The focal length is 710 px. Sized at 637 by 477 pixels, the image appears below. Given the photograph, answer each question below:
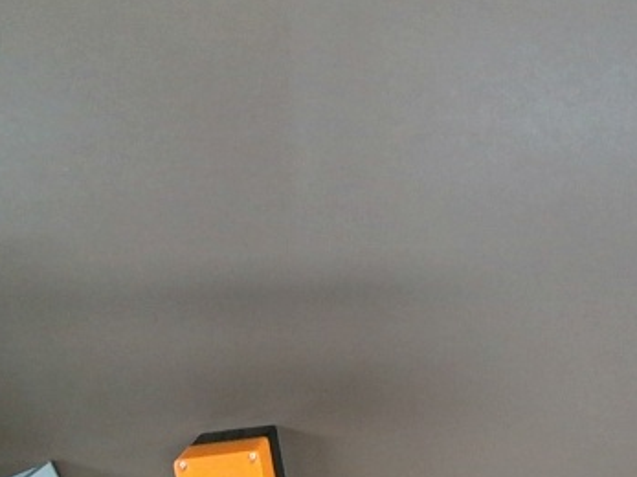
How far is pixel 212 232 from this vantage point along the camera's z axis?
636 millimetres

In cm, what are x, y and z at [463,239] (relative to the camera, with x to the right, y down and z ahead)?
(12.4, 0.1, 59.8)

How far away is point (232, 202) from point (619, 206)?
33.0 centimetres

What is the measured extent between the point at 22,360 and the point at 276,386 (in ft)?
0.754

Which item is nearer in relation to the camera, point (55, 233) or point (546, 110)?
point (546, 110)

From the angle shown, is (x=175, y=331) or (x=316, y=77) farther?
(x=175, y=331)

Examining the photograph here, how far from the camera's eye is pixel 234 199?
24.79 inches

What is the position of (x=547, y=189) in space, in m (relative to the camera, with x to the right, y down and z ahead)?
(0.193, -0.041, 0.582)

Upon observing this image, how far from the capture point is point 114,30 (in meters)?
0.634

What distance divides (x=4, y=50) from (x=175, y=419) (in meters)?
0.347

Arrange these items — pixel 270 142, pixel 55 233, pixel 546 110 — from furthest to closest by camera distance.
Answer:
pixel 55 233, pixel 270 142, pixel 546 110

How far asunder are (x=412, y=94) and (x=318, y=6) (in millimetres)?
104

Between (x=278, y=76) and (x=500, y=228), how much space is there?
0.740 feet

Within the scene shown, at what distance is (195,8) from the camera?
0.620 metres

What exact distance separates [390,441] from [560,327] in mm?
183

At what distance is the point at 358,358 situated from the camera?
62.4 cm

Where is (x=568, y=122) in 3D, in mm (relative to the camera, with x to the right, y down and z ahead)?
(207, -98, 574)

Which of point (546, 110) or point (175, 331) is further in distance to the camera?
point (175, 331)

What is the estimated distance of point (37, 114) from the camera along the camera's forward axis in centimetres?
65.2

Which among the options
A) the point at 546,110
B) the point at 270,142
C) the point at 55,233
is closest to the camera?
the point at 546,110

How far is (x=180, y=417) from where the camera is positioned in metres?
0.657

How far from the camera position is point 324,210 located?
617 millimetres

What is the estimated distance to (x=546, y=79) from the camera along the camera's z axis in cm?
57.4
